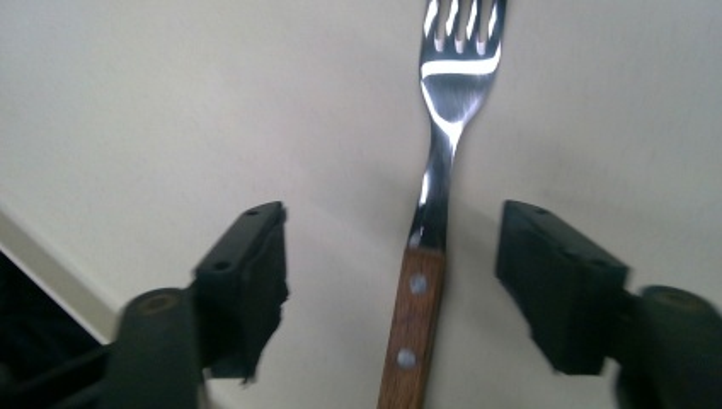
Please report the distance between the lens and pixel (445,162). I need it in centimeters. 12.4 centimeters.
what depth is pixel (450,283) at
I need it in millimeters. 131 millimeters.
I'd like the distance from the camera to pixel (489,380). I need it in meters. 0.130 meters.
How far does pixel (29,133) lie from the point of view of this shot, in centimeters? 18.2 centimeters.
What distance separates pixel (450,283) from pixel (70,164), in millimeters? 184 millimeters.
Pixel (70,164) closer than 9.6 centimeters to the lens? No.
